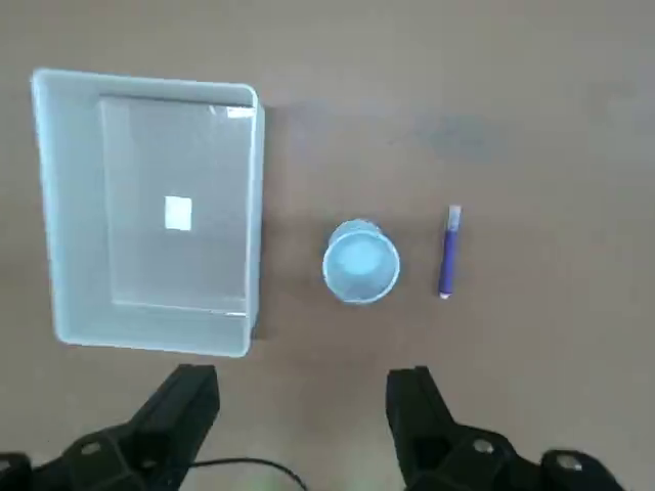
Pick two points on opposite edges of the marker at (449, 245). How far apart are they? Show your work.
Physical size ≈ 13.2 cm
Edges: (444, 299), (454, 206)
Size in the image = √((454 - 444)² + (299 - 206)²) = 94 px
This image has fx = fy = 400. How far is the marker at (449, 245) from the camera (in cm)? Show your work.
Distance = focal length × physical size / size in the image = 400 × 13.2 / 94 = 56.2 cm
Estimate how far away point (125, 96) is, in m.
0.52
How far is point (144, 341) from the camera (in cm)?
50.6
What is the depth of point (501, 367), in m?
0.60
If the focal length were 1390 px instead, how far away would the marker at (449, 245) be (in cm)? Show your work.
Distance = focal length × physical size / size in the image = 1390 × 13.2 / 94 = 195.2 cm
